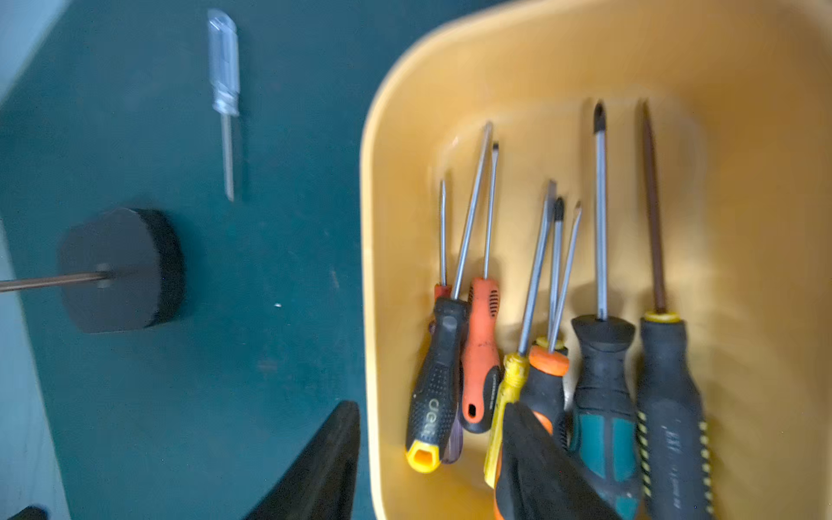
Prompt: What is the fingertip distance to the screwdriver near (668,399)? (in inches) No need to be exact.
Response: 5 in.

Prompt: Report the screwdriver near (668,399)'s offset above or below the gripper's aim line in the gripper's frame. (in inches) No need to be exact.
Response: Down: 1 in.

